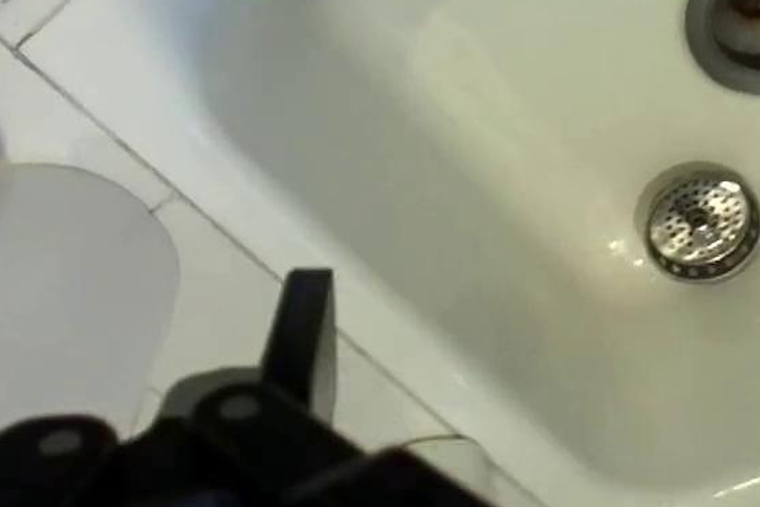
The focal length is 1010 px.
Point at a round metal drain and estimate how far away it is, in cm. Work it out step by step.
Pixel: (698, 223)
Edge pixels: (679, 166), (722, 278)
Apparent size = √((722 - 679)² + (278 - 166)²) = 120 px
True size ≈ 8.6 cm
Distance from the camera = focal length · true size / apparent size = 1010 · 8.6 / 120 = 72.4 cm
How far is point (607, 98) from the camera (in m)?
0.678
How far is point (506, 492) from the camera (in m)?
0.600
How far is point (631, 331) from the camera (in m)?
0.714
